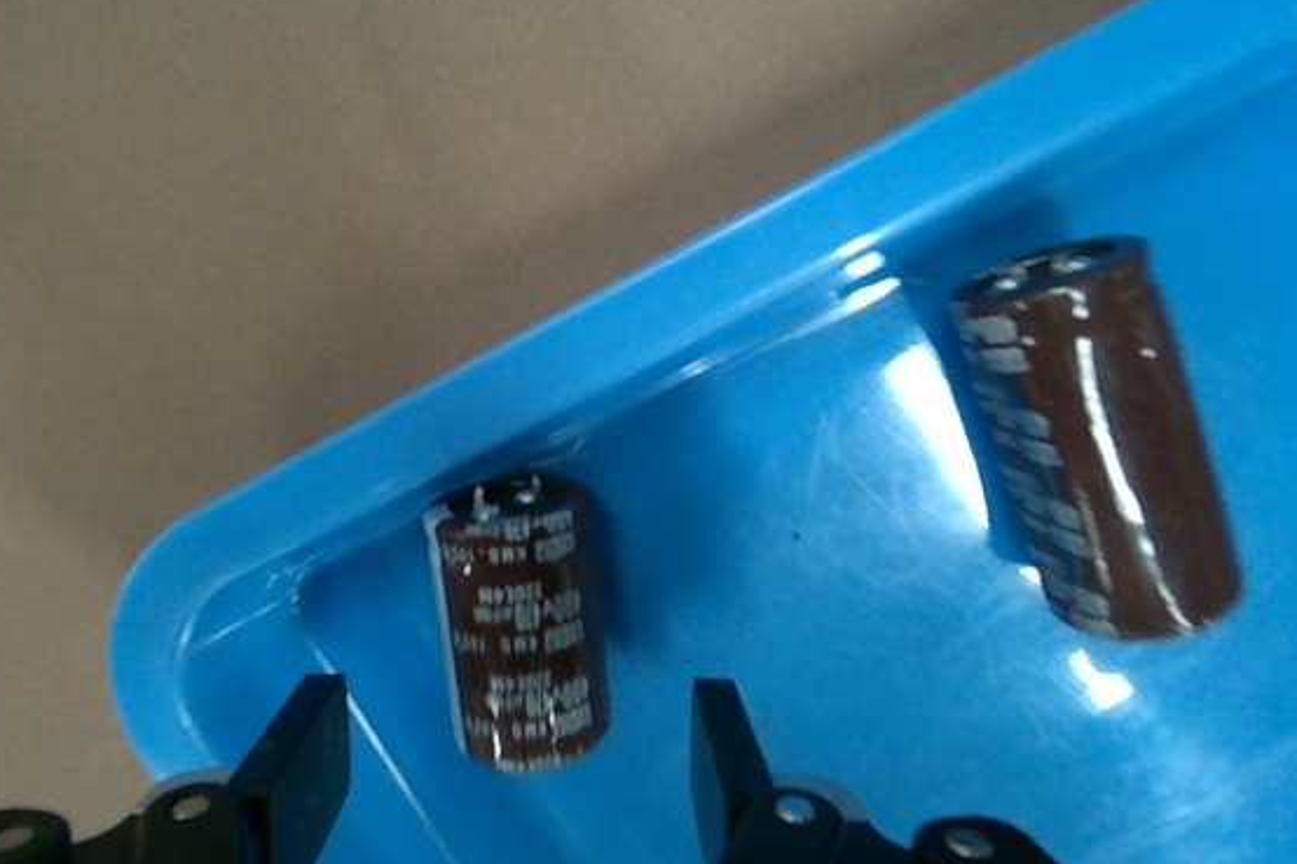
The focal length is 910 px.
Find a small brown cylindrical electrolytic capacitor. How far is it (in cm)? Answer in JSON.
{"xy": [516, 635], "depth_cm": 15.2}
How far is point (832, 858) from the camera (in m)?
0.105
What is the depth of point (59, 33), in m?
0.166
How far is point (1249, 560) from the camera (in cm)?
16.9
